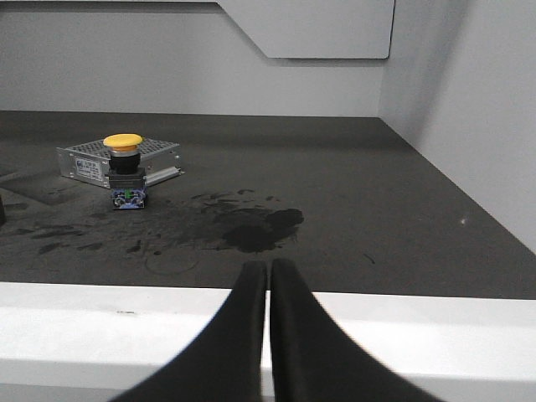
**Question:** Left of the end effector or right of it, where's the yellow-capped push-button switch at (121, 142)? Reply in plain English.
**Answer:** Going by the photo, left.

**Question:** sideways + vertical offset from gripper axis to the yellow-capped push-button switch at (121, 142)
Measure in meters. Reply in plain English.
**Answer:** It's 0.143 metres left and 0.038 metres down.

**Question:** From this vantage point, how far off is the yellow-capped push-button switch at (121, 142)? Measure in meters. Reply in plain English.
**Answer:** The depth is 0.419 metres.

